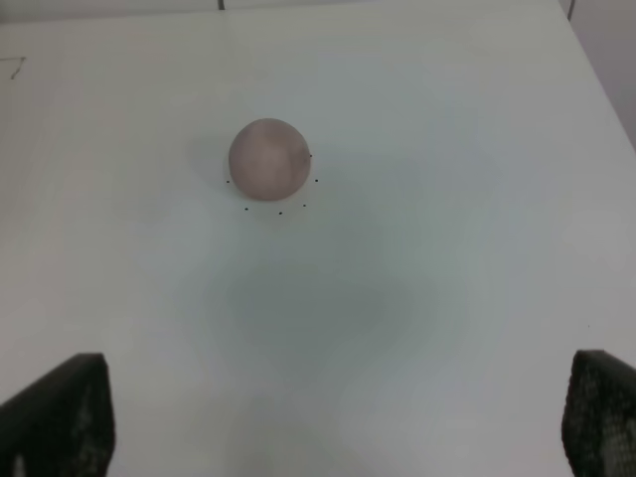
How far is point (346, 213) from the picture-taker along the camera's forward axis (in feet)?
1.591

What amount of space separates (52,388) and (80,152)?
19.02 inches

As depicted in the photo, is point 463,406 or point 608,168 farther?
point 608,168

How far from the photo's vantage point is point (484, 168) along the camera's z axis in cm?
51.4

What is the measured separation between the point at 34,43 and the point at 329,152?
358 mm

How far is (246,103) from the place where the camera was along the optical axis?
1.907ft

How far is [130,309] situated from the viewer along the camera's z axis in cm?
43.1

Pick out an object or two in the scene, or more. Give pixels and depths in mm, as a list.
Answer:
- peach [267,160]: 439 mm

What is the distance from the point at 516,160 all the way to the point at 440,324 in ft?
0.606

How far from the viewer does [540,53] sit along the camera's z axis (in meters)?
0.625

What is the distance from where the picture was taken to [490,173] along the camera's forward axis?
1.674ft

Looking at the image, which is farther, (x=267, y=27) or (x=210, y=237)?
(x=267, y=27)

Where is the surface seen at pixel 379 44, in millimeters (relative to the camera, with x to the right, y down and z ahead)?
(62, -206, 642)

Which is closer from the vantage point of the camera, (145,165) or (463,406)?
(463,406)

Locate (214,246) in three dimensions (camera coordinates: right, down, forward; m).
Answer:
(-0.082, 0.006, 0.466)

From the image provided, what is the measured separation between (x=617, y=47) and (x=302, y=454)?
599 millimetres

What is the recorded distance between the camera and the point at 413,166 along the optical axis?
20.41 inches

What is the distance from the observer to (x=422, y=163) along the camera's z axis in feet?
1.709
